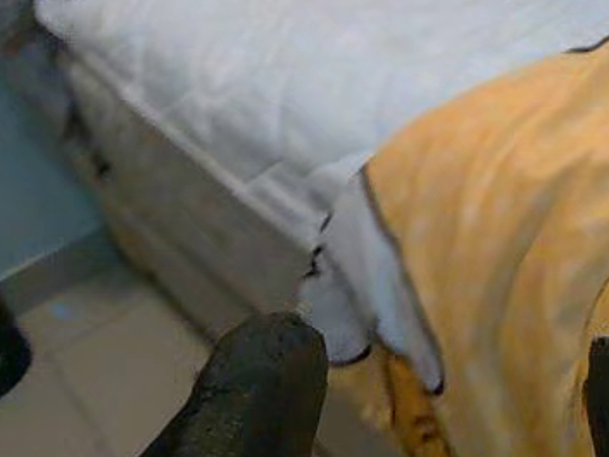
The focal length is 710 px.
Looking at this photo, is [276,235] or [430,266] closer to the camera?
[430,266]

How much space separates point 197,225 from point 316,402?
33.03 inches

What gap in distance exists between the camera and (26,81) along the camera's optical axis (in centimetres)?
118.3

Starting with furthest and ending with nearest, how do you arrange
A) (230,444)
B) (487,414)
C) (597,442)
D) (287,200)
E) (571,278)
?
(287,200)
(487,414)
(571,278)
(597,442)
(230,444)

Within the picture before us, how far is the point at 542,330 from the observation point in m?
0.386

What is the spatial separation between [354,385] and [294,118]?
24.4cm

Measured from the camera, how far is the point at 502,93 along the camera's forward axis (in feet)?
1.648

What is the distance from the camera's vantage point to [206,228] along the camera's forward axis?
905 millimetres

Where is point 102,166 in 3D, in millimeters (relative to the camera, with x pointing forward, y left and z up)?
(1263, 337, 102)

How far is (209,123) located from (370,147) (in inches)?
9.55

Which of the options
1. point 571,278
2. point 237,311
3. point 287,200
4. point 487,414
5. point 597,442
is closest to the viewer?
point 597,442

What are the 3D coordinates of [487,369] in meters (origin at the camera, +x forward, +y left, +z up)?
(0.427, -0.116, -0.089)

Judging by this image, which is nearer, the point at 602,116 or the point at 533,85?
the point at 602,116

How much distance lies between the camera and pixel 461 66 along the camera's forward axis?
581 millimetres

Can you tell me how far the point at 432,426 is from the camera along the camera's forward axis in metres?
0.496

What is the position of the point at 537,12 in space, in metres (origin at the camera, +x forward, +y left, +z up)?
(0.627, -0.211, 0.195)

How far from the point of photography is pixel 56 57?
113.7 centimetres

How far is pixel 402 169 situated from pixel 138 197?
69.6 centimetres

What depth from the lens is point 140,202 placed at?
113.4 cm

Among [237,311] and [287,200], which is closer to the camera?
[287,200]

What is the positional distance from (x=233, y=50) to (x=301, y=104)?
0.507 feet

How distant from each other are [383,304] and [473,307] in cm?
9.6

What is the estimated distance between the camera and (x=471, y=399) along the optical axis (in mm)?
441
